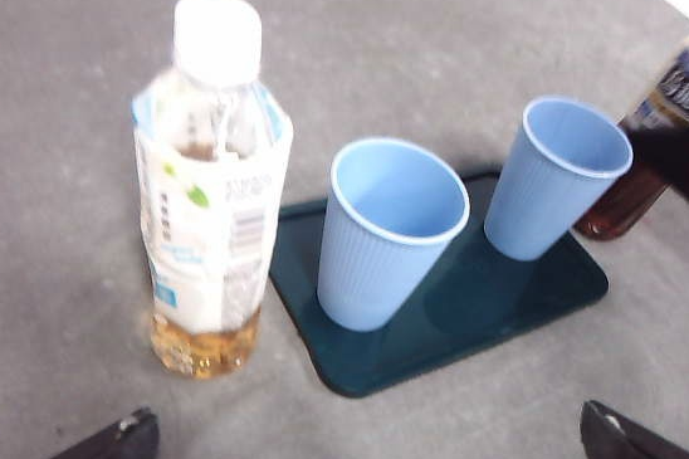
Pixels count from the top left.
Which of the gripper's sides, right or left, faces the bottle at 213,131 from the wrist camera's view? left
For someone facing the lens head-on, which arm, left or right, would have to reach across their body to touch the bottle at 213,131? left
To keep a napkin apart from the tray at 480,298, which side of the photo, left or right, should it be placed on? left
